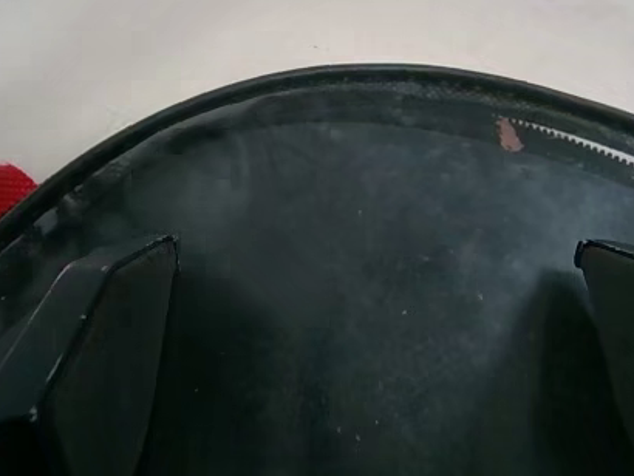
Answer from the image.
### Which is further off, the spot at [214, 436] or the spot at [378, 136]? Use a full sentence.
Of the spot at [214, 436] and the spot at [378, 136], the one with the larger depth is the spot at [378, 136].

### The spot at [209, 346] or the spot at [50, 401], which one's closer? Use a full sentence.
Looking at the spot at [50, 401] and the spot at [209, 346], the camera sits closer to the spot at [50, 401].

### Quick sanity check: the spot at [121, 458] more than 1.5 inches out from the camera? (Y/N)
Y

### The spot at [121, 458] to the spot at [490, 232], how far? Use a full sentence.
The distance separating the spot at [121, 458] and the spot at [490, 232] is roughly 2.8 inches.

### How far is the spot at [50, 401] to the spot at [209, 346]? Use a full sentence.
A straight line from the spot at [50, 401] to the spot at [209, 346] would be 1.7 inches long.

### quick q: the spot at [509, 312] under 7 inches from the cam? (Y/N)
Y

